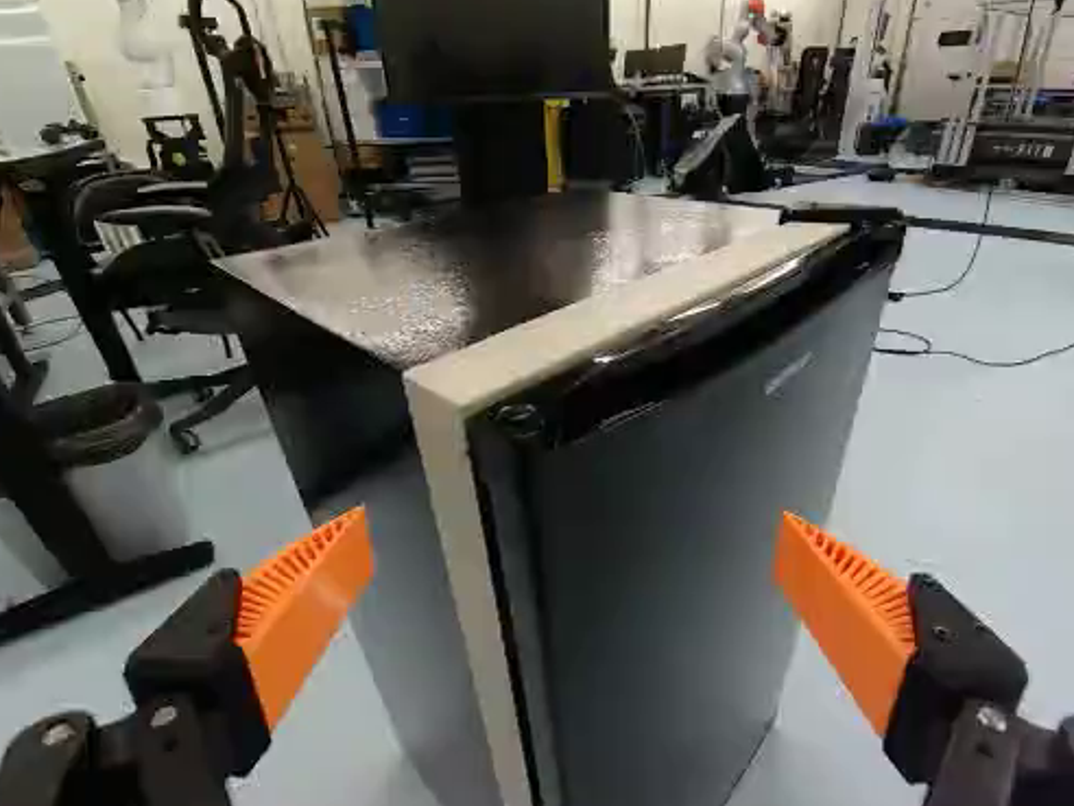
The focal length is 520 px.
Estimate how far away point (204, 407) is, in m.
1.712
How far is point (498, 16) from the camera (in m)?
3.477
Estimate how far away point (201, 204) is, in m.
1.362
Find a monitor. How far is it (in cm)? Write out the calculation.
Location: (492, 12)
Edges: (377, 21), (607, 1)
Size in the image = √((607 - 377)² + (21 - 1)²) = 231 px
Real size ≈ 157.3 cm
Depth = focal length × real size / size in the image = 520 × 157.3 / 231 = 354.1 cm
